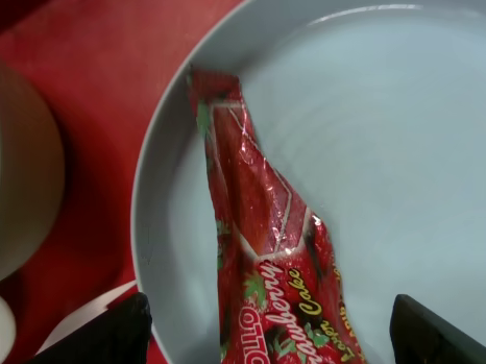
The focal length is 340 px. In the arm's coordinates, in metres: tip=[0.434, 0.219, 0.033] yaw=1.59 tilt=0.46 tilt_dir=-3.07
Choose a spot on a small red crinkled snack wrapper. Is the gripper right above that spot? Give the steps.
Small red crinkled snack wrapper: pixel (286, 330)
Spot straight below the gripper: (271, 289)
Offset right in the image ~ 0.005 m
Offset up in the image ~ -0.013 m
Image right, in the arm's axes = (cos(yaw), sin(yaw)) = (cos(1.59), sin(1.59)) = (-0.019, 1.000)
Image up, in the arm's axes = (-sin(yaw), cos(yaw)) = (-1.000, -0.019)
Move = offset right * image right + offset up * image up = 0.005 * (-0.019, 1.000) + (-0.013) * (-1.000, -0.019) = (0.013, 0.005) m
Goal = tip + move = (0.434, 0.219) + (0.013, 0.005) = (0.447, 0.224) m
Distance to move = sqrt(0.013**2 + 0.005**2) = 0.014 m
Lined up (within 0.02 m)? 0.014 < 0.02, so yes
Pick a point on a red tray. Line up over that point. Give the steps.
Red tray: pixel (100, 51)
Spot straight below the gripper: (271, 289)
Offset right in the image ~ -0.073 m
Offset up in the image ~ 0.093 m
Image right, in the arm's axes = (cos(yaw), sin(yaw)) = (cos(1.59), sin(1.59)) = (-0.019, 1.000)
Image up, in the arm's axes = (-sin(yaw), cos(yaw)) = (-1.000, -0.019)
Move = offset right * image right + offset up * image up = -0.073 * (-0.019, 1.000) + 0.093 * (-1.000, -0.019) = (-0.092, -0.075) m
Goal = tip + move = (0.434, 0.219) + (-0.092, -0.075) = (0.342, 0.144) m
Distance to move = sqrt((-0.092)**2 + (-0.075)**2) = 0.119 m
Already lined up (within 0.02 m)? 0.119 >= 0.02, so no
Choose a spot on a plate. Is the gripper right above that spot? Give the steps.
Plate: pixel (427, 103)
Spot straight below the gripper: (271, 289)
Offset right in the image ~ 0.059 m
Offset up in the image ~ 0.068 m
Image right, in the arm's axes = (cos(yaw), sin(yaw)) = (cos(1.59), sin(1.59)) = (-0.019, 1.000)
Image up, in the arm's axes = (-sin(yaw), cos(yaw)) = (-1.000, -0.019)
Move = offset right * image right + offset up * image up = 0.059 * (-0.019, 1.000) + 0.068 * (-1.000, -0.019) = (-0.069, 0.058) m
Goal = tip + move = (0.434, 0.219) + (-0.069, 0.058) = (0.365, 0.277) m
Distance to move = sqrt((-0.069)**2 + 0.058**2) = 0.090 m
Lined up (within 0.02 m)? 0.090 >= 0.02, so no
